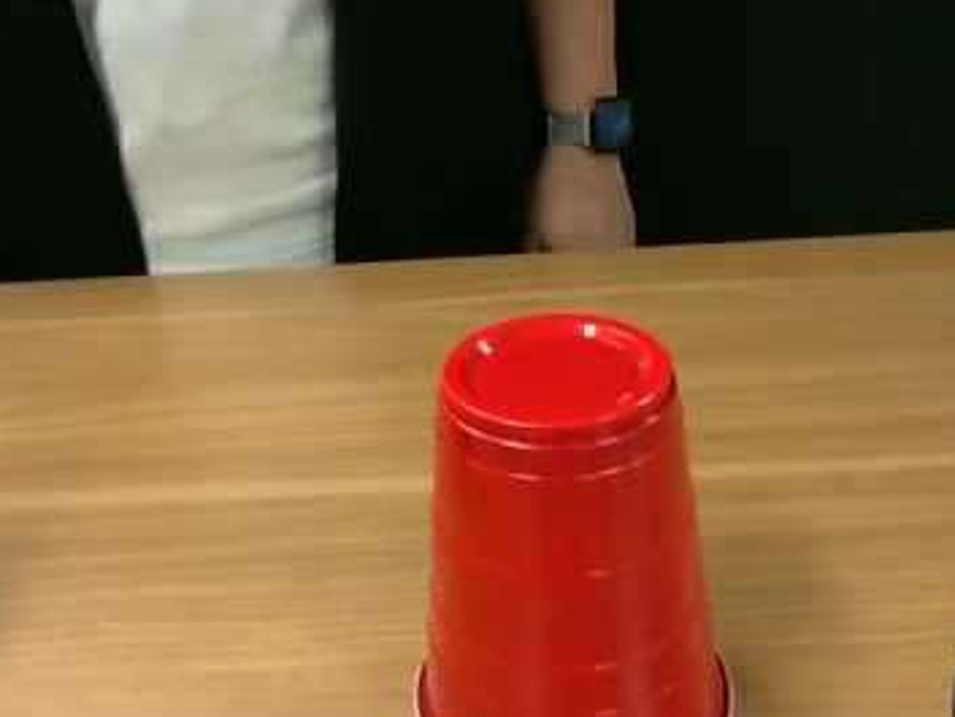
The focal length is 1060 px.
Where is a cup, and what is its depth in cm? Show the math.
Location: (577, 702)
Edges: (434, 568), (702, 568)
Apparent size = 702 - 434 = 268 px
Real size ≈ 7.3 cm
Distance from the camera = focal length · real size / apparent size = 1060 · 7.3 / 268 = 28.9 cm
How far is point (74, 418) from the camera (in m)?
0.506
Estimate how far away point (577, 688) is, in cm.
27.1
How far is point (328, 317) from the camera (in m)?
0.584
